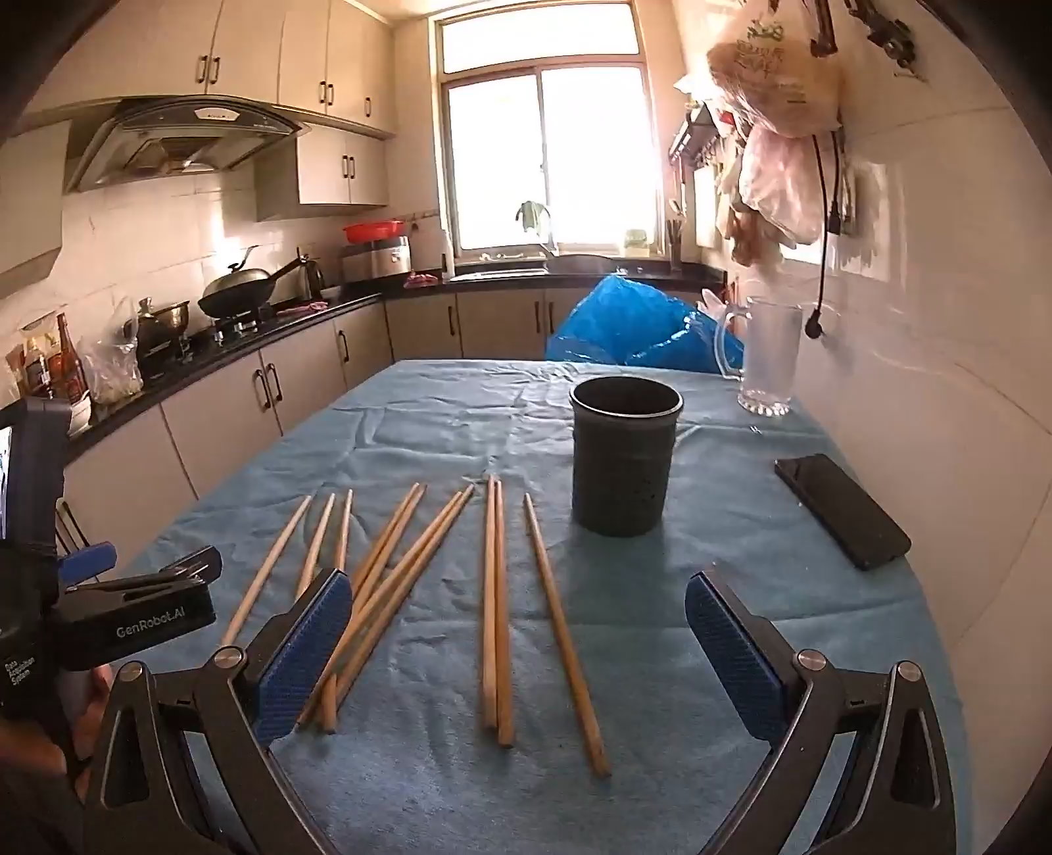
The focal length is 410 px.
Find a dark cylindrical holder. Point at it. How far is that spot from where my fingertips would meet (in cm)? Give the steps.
Where the fingertips would meet: at (521, 566), depth ≈ 12.9 cm
Dark cylindrical holder: at (623, 454), depth ≈ 25.9 cm
Ahead = object depth − fingertip depth = 25.9 − 12.9 = 13.0 cm
Right of the fingertips ≈ 6.8 cm
Down from the fingertips ≈ -3.7 cm
Straight-line distance = √(ahead² + right² + down²) = √(13.0² + 6.8² + (-3.7)²) = 15.1 cm
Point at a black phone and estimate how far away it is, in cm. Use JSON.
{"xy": [842, 510], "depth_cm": 27.3}
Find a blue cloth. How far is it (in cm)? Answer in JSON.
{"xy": [658, 592], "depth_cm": 24.2}
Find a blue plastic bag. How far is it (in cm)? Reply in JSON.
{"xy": [632, 326], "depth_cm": 85.9}
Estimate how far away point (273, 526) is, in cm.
31.6
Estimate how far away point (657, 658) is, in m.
0.198
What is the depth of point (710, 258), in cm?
146.8
